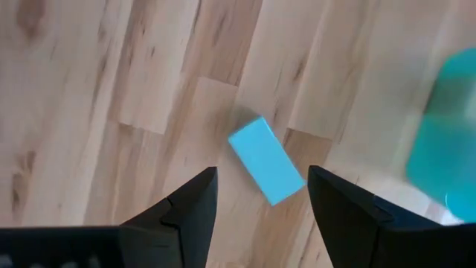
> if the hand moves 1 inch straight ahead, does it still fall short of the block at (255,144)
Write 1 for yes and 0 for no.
1
